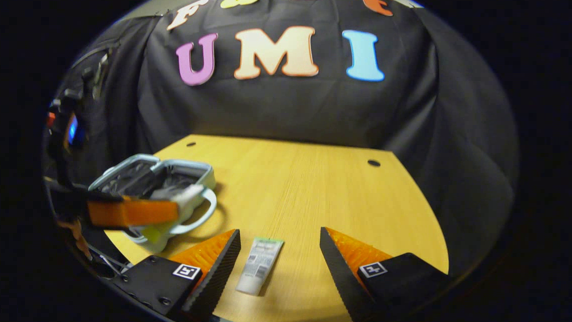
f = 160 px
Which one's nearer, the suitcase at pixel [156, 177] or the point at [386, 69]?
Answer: suitcase at pixel [156, 177]
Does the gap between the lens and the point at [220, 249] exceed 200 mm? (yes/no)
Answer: no
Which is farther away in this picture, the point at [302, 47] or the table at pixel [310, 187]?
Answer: point at [302, 47]
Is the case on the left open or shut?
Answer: The case on the left is open.
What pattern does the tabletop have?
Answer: The tabletop has a light wood-grain look.
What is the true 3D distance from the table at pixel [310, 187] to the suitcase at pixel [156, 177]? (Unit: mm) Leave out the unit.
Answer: 489
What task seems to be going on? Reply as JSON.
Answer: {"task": "packing small items from the table into a case using two grippers"}
